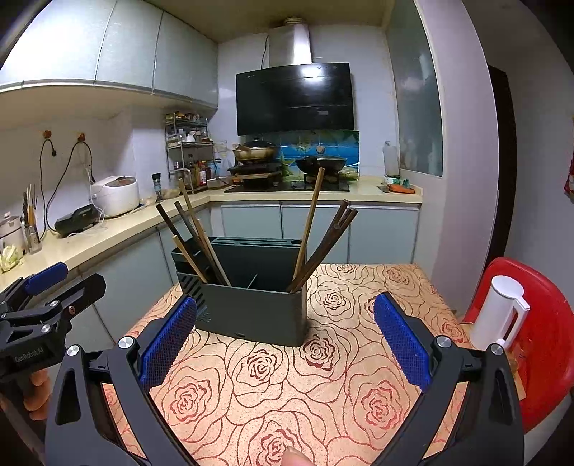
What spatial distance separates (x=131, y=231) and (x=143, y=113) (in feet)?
2.88

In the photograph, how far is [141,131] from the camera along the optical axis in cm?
105.0

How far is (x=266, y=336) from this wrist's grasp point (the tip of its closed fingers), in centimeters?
24.2

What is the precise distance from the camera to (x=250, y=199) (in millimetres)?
1189

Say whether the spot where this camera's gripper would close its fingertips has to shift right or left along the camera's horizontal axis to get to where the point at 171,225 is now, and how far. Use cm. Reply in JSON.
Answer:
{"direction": "left", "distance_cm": 15.3}

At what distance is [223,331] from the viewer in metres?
0.35

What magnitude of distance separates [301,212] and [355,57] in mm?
1298

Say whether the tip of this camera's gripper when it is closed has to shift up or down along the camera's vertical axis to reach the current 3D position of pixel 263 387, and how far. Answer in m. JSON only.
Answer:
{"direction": "down", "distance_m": 0.177}

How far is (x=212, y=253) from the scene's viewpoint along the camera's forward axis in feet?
1.11

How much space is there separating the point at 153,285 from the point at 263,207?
2.266ft

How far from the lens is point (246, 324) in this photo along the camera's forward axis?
0.33 metres

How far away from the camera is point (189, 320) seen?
100 millimetres

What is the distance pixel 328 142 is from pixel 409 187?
2.274 ft

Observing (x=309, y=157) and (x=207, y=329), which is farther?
(x=309, y=157)

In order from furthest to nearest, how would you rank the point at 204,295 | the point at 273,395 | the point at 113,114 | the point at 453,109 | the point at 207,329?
the point at 113,114 > the point at 453,109 > the point at 207,329 > the point at 204,295 > the point at 273,395

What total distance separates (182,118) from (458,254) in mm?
1801

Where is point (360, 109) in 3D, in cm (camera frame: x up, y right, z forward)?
(91.2, 54.8, 134.9)

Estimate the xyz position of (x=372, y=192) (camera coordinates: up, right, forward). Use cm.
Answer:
(22.7, 46.2, 109.1)

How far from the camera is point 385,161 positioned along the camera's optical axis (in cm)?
138.3

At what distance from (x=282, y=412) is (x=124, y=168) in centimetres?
146.2

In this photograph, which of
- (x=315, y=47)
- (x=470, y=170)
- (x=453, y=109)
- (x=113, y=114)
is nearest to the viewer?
(x=453, y=109)

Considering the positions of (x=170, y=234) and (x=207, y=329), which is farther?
(x=170, y=234)

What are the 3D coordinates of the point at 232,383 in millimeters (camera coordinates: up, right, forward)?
(-214, -76, 261)

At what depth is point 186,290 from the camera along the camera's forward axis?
33.9 cm

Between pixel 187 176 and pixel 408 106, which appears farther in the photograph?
pixel 187 176

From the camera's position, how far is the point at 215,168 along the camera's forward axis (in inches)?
61.68

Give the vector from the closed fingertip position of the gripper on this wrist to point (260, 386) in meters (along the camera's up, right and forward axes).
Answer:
(-0.176, -0.035, 0.128)
